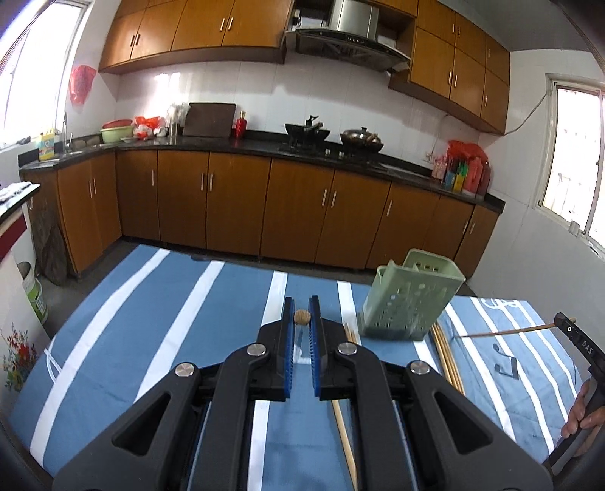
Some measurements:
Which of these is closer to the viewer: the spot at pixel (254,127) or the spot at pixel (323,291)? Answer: spot at pixel (323,291)
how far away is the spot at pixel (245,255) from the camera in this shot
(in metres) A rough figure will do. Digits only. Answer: 1.6
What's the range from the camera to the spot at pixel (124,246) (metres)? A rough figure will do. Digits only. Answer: 1.4
